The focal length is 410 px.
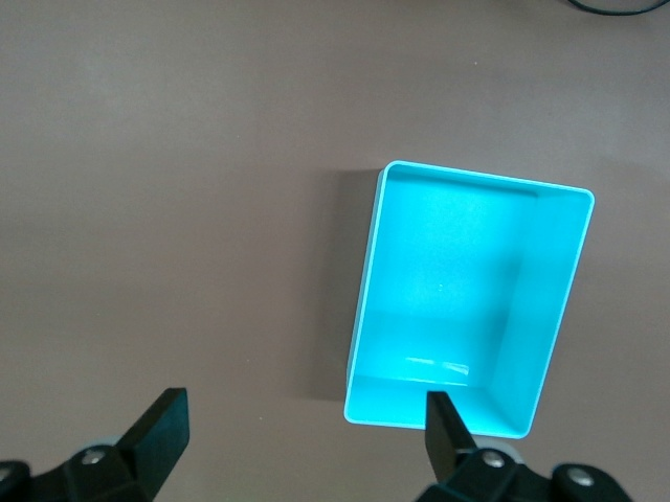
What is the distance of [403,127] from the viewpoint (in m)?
0.517

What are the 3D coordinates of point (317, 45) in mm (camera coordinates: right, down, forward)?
(-24, -253, 492)

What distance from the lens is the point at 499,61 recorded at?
1.652 ft

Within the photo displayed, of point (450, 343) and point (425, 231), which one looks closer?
point (425, 231)

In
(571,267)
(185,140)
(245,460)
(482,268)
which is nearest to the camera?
(571,267)

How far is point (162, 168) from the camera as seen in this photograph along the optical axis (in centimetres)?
51.7

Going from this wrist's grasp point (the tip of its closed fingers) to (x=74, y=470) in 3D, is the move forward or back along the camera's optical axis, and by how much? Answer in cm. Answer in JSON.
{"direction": "back", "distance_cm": 6.3}

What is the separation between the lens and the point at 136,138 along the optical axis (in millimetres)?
507

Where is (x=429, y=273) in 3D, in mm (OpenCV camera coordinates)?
(127, 29, 560)

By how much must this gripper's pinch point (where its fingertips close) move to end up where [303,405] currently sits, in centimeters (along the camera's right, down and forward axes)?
(-4.0, 16.6, 43.3)

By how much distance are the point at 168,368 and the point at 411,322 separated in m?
0.354

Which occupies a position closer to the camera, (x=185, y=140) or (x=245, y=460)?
(x=185, y=140)

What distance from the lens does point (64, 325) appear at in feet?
1.825

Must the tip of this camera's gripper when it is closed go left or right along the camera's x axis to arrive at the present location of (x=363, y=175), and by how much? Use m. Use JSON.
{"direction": "right", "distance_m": 0.045}

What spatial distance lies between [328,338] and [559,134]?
414 millimetres

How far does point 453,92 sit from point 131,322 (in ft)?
1.736

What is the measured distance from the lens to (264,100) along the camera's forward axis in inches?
19.83

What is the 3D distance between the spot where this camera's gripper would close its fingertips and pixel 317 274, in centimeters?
39.2

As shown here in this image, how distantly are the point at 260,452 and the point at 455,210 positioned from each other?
18.05 inches

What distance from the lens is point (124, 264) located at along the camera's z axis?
1.775ft

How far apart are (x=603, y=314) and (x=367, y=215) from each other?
0.375 metres

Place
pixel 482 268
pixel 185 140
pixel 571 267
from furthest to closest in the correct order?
pixel 482 268 → pixel 185 140 → pixel 571 267

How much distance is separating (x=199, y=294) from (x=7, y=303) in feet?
0.853

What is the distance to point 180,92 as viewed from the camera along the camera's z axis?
498 millimetres

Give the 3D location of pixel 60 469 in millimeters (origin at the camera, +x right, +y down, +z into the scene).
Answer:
(-71, 55, 103)

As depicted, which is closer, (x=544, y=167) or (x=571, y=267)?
(x=571, y=267)

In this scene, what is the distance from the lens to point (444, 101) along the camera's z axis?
0.512 meters
